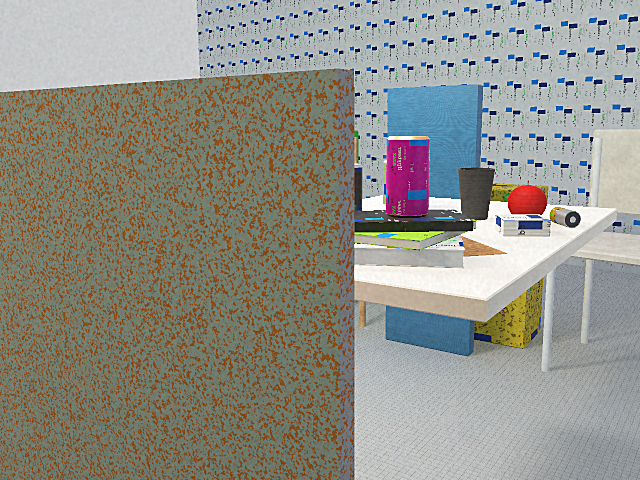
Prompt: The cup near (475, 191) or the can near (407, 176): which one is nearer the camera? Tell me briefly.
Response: The can is closer to the camera.

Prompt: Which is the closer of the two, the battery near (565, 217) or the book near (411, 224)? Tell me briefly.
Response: The book is closer to the camera.

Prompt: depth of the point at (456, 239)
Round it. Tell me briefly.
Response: Its depth is about 92 centimeters.

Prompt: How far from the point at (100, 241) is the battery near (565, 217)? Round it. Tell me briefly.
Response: I get 89 centimeters.

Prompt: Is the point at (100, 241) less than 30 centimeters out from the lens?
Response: no

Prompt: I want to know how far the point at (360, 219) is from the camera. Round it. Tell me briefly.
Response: About 93 centimeters.

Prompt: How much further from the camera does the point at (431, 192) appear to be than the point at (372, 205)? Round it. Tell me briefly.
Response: Something like 83 centimeters.

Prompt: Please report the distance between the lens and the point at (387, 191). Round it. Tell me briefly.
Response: 95 centimeters.

